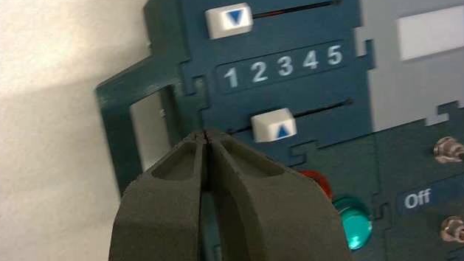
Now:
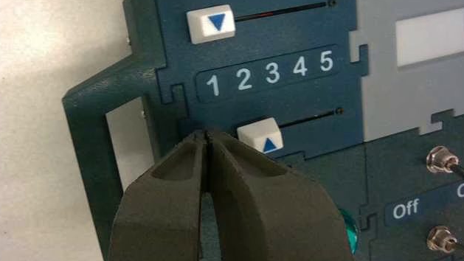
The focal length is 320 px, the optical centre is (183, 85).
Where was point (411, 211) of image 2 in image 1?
[423, 201]
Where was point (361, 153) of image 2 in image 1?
[372, 143]
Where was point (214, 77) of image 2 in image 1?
[231, 69]
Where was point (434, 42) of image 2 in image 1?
[435, 37]
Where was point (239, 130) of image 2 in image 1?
[254, 118]
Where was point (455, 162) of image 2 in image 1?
[463, 151]
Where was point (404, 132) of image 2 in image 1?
[412, 123]
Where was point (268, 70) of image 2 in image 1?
[281, 63]
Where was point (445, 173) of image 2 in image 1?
[454, 163]
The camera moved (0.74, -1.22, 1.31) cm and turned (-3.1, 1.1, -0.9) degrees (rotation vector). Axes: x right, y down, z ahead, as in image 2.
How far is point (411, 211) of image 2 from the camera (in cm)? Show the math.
In image 1: (423, 201)
Lens distortion: small
Without the rotation = (423, 201) rotated by (3.1, -1.1, 0.9) degrees = (408, 184)
Parallax in y = 184 - 211 = -27 px
Pixels from centre = 184 - 85 = 99 px
Depth = (focal length × move down - pixels from centre × move ahead) / parallax = (320 × (-1.22) - 99 × 1.31) / (-27) = (-390.4 - 129.69) / (-27) = -520.09 / (-27) = 19.3 cm
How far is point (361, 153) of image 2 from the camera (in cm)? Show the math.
In image 1: (372, 143)
Lens distortion: small
Without the rotation = (372, 143) rotated by (3.1, -1.1, 0.9) degrees = (361, 128)
Parallax in y = 128 - 153 = -25 px
Pixels from centre = 128 - 85 = 43 px
Depth = (focal length × move down - pixels from centre × move ahead) / parallax = (320 × (-1.22) - 43 × 1.31) / (-25) = (-390.4 - 56.33) / (-25) = -446.73 / (-25) = 17.9 cm
